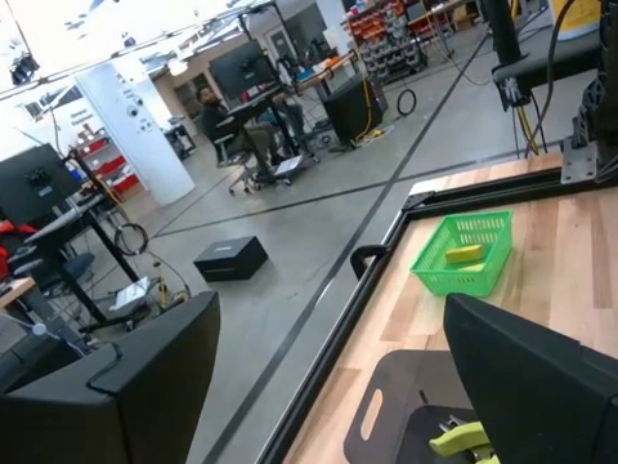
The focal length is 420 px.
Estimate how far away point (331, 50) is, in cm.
453.3
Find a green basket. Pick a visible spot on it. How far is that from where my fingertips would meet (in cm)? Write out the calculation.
Where the fingertips would meet: pixel (333, 310), depth: about 11.0 cm
Green basket: pixel (484, 227), depth: about 65.6 cm
Forward = object depth - fingertip depth = 65.6 - 11.0 = 54.6 cm
Right of the fingertips: about 29.0 cm
Down from the fingertips: about -3.5 cm
Distance = sqrt(forward^2 + right^2 + down^2) = sqrt(54.6^2 + 29.0^2 + (-3.5)^2) = 61.9 cm
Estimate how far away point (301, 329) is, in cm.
215.5
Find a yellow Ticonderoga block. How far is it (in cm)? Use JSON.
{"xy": [469, 253], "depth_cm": 61.5}
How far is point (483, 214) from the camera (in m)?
0.647
